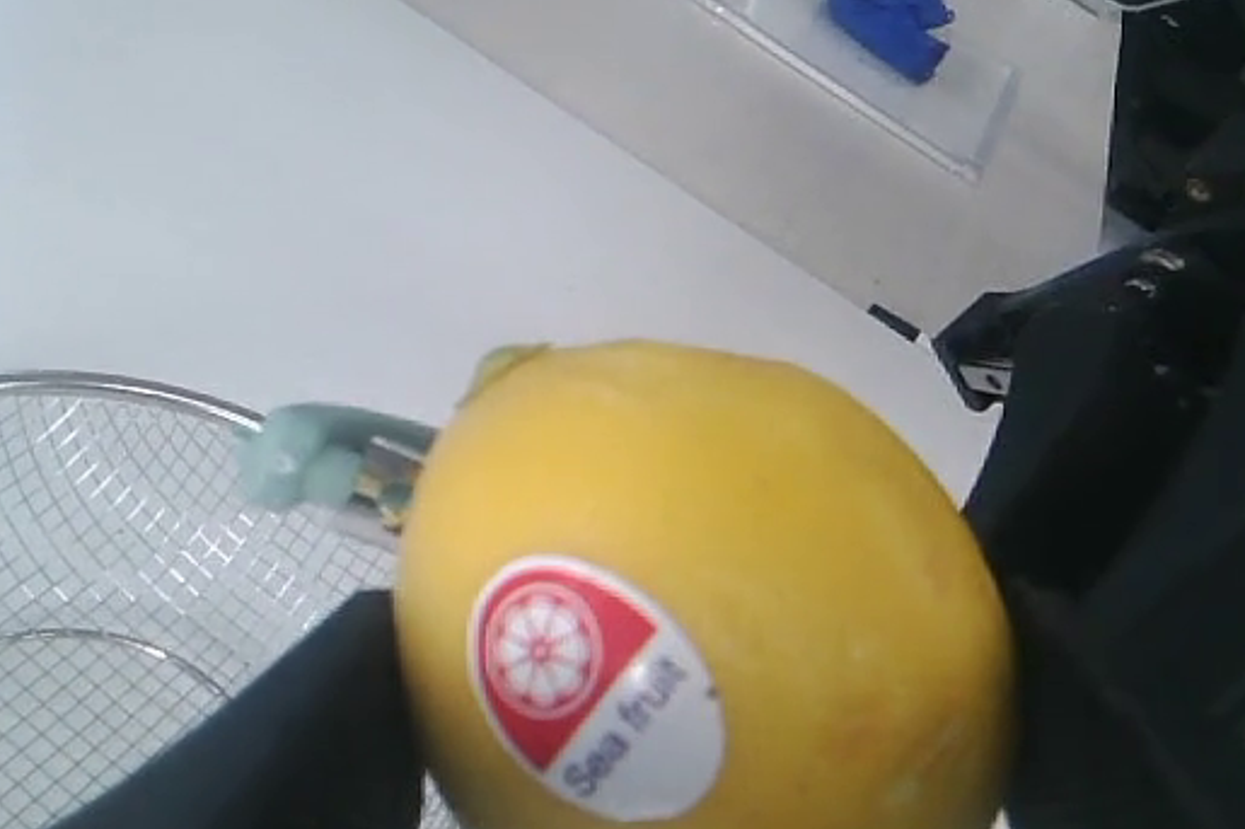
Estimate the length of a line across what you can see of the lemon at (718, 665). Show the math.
Physical size: about 5.3 cm
Opposite edges: (402, 665), (1011, 665)
Size in pixels = 1011 - 402 = 609 px
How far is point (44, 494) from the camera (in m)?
0.349
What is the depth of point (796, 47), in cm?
105.9
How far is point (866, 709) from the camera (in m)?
0.093
